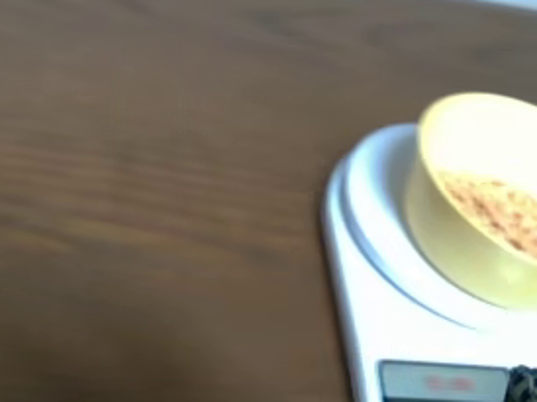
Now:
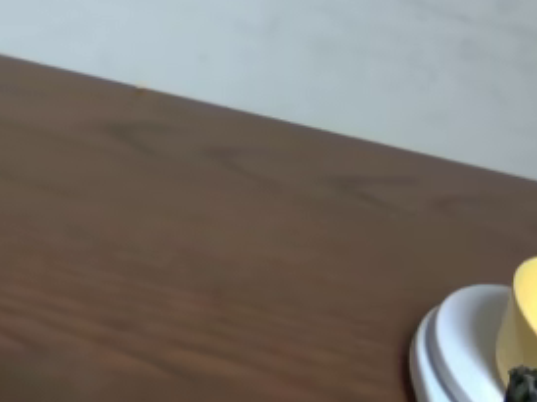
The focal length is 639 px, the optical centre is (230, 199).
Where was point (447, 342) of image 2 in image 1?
[358, 190]
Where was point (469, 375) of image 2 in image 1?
[377, 223]
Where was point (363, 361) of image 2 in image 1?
[277, 214]
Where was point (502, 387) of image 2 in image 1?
[408, 233]
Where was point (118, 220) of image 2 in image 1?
[14, 85]
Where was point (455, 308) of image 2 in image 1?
[368, 156]
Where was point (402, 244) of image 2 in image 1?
[326, 83]
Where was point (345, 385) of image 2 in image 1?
[258, 240]
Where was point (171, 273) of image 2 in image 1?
[74, 139]
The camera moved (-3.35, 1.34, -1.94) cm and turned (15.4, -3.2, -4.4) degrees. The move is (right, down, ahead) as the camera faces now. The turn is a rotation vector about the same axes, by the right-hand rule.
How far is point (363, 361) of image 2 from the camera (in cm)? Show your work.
Same point in image 1: (277, 214)
Lens distortion: small
Corrected for the turn = (277, 214) rotated by (-15.4, 3.2, 4.4) degrees = (308, 397)
Parallax in x = 308 - 363 = -55 px
Pixels from centre = 308 - 230 = 78 px
Depth = (focal length * move right - pixels from centre * move ahead) / parallax = (639 * (-3.35) - 78 * (-1.94)) / (-55) = (-2140.65 - (-151.32)) / (-55) = -1989.33 / (-55) = 36.2 cm
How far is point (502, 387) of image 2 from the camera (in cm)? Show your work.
Same point in image 1: (408, 233)
Lens distortion: small
Corrected for the turn = (408, 233) rotated by (-15.4, 3.2, 4.4) degrees = (448, 431)
Parallax in x = 448 - 502 = -54 px
Pixels from centre = 448 - 230 = 218 px
Depth = (focal length * move right - pixels from centre * move ahead) / parallax = (639 * (-3.35) - 218 * (-1.94)) / (-54) = (-2140.65 - (-422.92)) / (-54) = -1717.73 / (-54) = 31.8 cm
